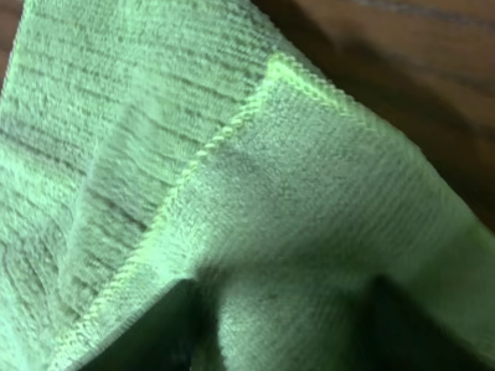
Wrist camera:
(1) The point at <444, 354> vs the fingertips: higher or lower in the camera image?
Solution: Lower.
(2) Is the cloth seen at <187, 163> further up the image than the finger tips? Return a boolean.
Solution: True.
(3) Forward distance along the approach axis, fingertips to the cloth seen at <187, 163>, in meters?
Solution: About 0.041 m.
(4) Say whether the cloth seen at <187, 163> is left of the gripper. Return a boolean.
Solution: True
